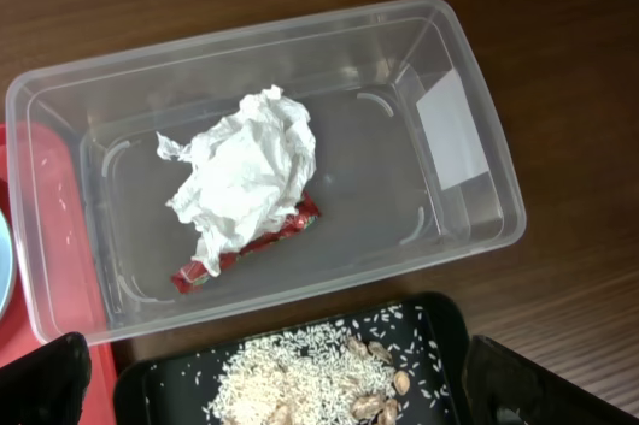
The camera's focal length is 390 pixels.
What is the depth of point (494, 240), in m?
0.260
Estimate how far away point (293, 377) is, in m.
0.320
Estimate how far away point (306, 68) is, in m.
0.331
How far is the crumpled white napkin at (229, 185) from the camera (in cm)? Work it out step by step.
True size ≈ 13.3 cm
Edge pixels: (173, 210), (315, 149)
Size in pixels = √((315 - 173)² + (210 - 149)²) = 155 px
Distance from the camera = focal length · true size / size in pixels = 390 · 13.3 / 155 = 33.5 cm
